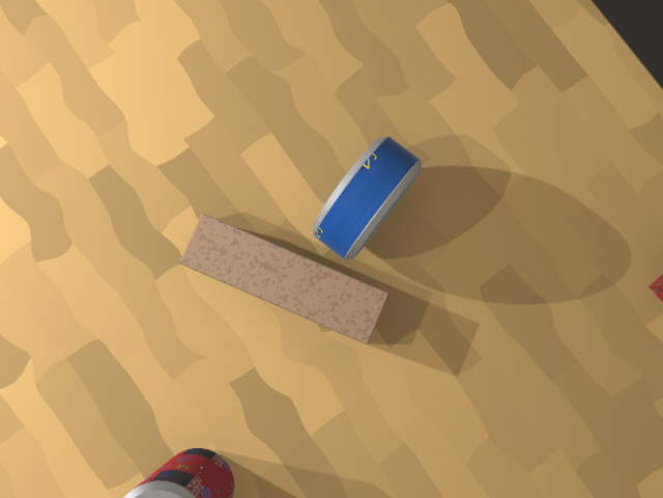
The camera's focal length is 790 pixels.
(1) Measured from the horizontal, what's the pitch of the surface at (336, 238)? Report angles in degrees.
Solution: Approximately 61°.
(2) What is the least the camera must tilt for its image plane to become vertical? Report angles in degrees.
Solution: Approximately 84°.
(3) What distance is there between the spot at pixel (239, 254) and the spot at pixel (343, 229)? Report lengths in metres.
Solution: Approximately 0.080 meters.
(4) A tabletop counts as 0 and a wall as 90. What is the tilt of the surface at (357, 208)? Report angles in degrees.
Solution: Approximately 20°.
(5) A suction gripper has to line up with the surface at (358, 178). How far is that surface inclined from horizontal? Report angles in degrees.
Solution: Approximately 1°.
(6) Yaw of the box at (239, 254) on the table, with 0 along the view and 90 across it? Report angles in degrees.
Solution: Approximately 69°.
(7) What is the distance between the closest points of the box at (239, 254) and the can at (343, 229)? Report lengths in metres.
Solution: Approximately 0.009 meters.
